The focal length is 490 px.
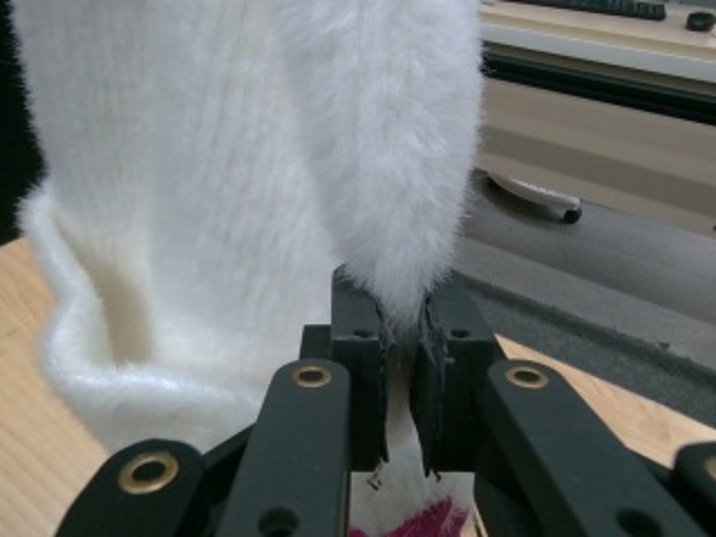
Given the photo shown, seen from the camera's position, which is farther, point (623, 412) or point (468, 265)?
point (468, 265)

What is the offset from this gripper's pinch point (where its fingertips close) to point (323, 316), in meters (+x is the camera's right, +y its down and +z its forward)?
(-0.017, 0.007, 0.026)

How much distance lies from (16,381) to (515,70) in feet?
3.065

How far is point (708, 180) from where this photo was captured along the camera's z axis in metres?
1.163

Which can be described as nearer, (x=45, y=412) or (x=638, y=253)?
(x=45, y=412)

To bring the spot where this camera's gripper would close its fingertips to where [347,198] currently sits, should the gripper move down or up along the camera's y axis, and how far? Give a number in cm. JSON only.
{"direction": "up", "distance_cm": 2.2}

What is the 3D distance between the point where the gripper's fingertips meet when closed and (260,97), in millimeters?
60

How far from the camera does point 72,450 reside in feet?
1.218

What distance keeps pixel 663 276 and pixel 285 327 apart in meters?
1.779

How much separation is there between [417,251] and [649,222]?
2.092 meters

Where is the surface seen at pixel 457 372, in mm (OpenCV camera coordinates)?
(16, 17, 80)

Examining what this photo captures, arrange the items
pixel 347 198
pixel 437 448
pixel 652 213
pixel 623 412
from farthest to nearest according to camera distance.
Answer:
1. pixel 652 213
2. pixel 623 412
3. pixel 347 198
4. pixel 437 448

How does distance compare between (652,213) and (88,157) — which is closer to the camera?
(88,157)

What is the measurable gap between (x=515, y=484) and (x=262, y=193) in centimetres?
9.9

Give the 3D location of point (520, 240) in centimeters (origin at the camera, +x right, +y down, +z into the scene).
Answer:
(57.4, -9.9, 173.0)

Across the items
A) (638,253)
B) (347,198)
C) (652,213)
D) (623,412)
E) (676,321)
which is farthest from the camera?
(638,253)

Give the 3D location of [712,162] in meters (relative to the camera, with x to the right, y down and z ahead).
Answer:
(0.829, -0.249, 1.141)

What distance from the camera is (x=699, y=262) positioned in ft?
5.475

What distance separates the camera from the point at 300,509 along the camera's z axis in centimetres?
4.9

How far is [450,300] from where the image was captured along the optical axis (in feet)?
0.304

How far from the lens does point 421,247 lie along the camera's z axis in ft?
0.313

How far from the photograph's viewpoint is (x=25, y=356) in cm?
44.2

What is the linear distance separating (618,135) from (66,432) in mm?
1299

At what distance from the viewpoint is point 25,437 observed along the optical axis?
0.378 m

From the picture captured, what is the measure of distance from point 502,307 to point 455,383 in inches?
55.98

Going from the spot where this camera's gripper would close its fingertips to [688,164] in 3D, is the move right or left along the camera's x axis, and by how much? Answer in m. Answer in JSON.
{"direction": "right", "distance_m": 0.784}

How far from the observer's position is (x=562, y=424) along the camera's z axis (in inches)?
2.42
